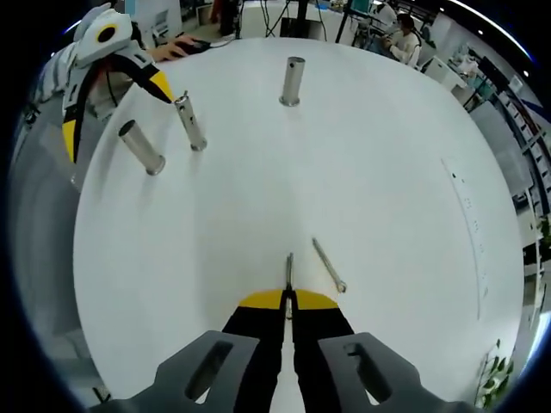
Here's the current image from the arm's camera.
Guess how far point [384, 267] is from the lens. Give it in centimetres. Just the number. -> 15
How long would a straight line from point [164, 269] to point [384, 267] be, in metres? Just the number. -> 0.20
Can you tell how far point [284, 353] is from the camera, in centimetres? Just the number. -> 11
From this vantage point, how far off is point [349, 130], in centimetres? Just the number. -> 20
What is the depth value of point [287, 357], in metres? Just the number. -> 0.11
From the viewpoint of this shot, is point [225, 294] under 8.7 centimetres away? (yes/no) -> no
